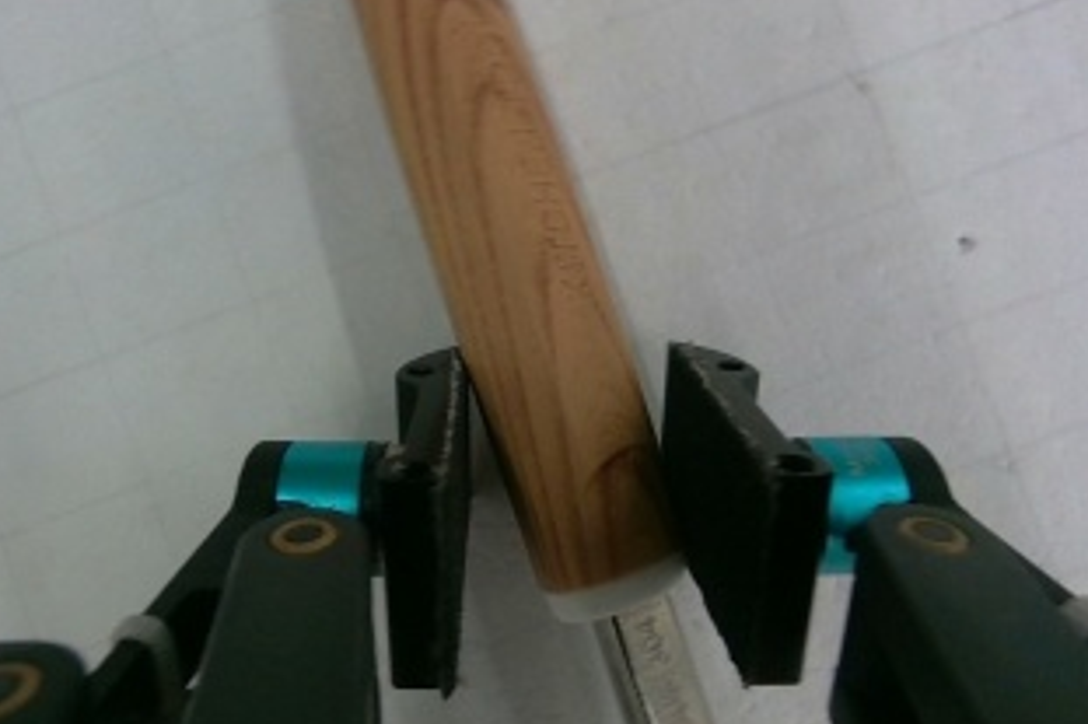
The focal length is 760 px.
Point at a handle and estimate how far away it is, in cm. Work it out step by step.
Pixel: (519, 260)
Edges: (443, 287), (592, 237)
Size in pixels = sqrt((592 - 443)^2 + (287 - 237)^2) = 157 px
Physical size ≈ 1.9 cm
Distance = focal length * physical size / size in pixels = 760 * 1.9 / 157 = 9.2 cm
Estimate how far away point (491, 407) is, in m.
0.088
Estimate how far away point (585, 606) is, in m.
0.088
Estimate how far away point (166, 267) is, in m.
0.109
